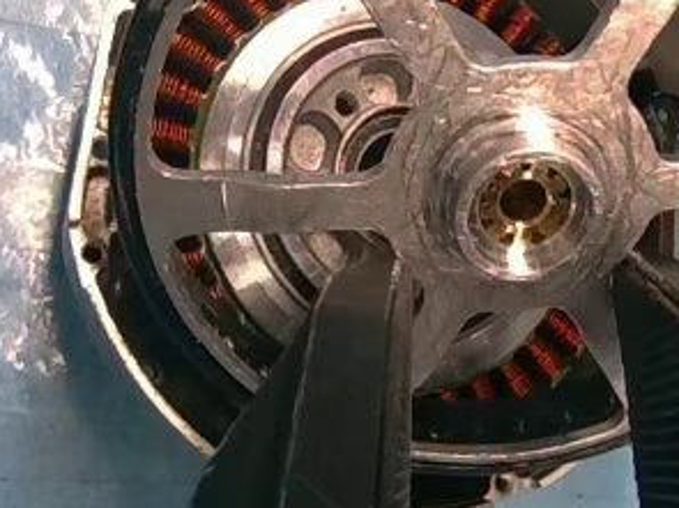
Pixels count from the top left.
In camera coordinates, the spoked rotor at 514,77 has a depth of 8.6 centimetres.
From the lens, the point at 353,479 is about 6.6 centimetres away.
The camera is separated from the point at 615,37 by 8.4 centimetres.
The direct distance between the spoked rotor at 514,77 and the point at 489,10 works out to 5.5 centimetres.
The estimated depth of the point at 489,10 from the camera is 13.6 centimetres.
